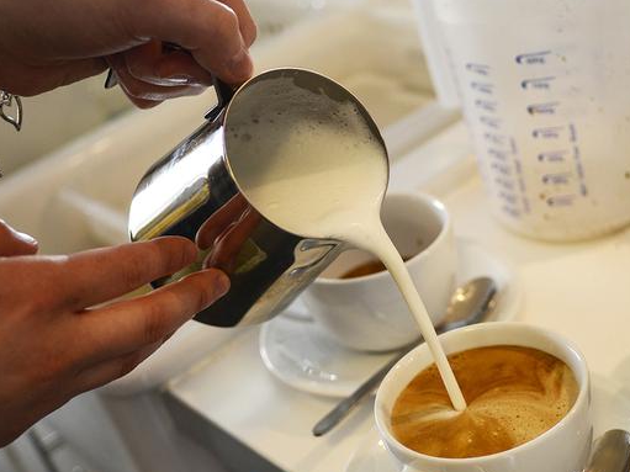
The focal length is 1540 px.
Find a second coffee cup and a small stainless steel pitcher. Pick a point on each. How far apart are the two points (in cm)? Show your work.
Second coffee cup: at (372, 287), depth ≈ 78.9 cm
Small stainless steel pitcher: at (227, 210), depth ≈ 68.6 cm
Difference in the image plane ≈ 7.6 cm
Depth difference = 78.9 - 68.6 = 10.3 cm
Distance = √(difference in the image plane² + depth difference²) = √(7.6² + 10.3²) = 12.8 cm
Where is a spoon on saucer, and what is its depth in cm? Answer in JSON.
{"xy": [454, 317], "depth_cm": 83.1}
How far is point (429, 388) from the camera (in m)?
0.719
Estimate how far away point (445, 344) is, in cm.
73.3
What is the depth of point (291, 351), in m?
0.853
